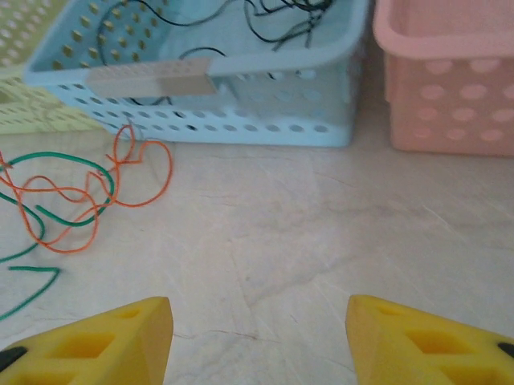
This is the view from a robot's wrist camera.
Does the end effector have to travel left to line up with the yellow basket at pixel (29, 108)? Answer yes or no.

Yes

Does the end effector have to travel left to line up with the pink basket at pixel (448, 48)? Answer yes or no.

No

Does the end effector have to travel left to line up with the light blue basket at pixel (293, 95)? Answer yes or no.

No

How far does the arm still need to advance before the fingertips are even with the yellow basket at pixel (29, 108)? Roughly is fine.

8 inches

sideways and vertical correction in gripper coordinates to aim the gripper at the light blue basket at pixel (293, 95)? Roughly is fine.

1 inch to the right, then 2 inches up

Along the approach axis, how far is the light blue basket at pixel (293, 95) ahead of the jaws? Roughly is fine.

4 inches

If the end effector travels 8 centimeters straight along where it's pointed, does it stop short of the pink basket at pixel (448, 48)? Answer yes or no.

No

